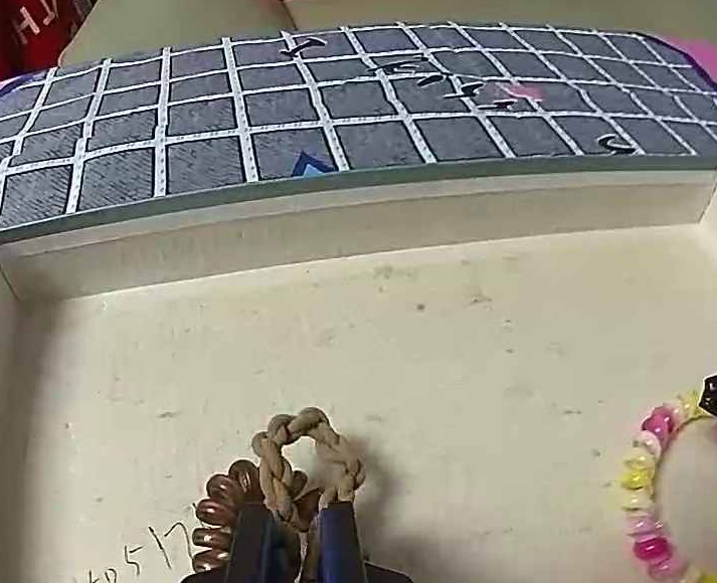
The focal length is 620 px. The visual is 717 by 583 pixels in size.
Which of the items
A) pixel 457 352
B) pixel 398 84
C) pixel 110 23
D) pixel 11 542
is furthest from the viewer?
pixel 110 23

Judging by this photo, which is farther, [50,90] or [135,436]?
[50,90]

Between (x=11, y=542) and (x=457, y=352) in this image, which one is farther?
(x=457, y=352)

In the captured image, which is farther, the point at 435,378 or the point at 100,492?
the point at 435,378

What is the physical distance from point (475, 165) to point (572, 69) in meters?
0.209

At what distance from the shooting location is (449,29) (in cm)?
39.8

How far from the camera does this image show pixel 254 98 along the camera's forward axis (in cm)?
30.9

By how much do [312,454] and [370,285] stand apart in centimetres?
6.9

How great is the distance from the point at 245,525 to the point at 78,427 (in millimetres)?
81

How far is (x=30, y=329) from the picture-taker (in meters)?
0.185

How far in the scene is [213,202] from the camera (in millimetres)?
192

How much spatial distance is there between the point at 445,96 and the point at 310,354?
0.192 meters

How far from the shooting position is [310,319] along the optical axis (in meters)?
0.196

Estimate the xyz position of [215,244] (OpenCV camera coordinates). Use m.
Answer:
(-0.047, -0.016, 0.201)

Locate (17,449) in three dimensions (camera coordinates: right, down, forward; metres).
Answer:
(-0.097, 0.044, 0.154)

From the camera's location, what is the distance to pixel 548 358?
188mm

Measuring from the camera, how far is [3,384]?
0.536 ft

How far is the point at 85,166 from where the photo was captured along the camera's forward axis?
26.4cm

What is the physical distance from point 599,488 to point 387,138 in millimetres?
186

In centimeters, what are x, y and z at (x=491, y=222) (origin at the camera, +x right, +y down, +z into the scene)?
(4.9, -2.6, 22.3)

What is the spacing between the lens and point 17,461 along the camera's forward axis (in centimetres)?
15.0

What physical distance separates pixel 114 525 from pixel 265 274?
9.9 cm

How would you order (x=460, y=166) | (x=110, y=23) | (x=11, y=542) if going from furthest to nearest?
1. (x=110, y=23)
2. (x=460, y=166)
3. (x=11, y=542)
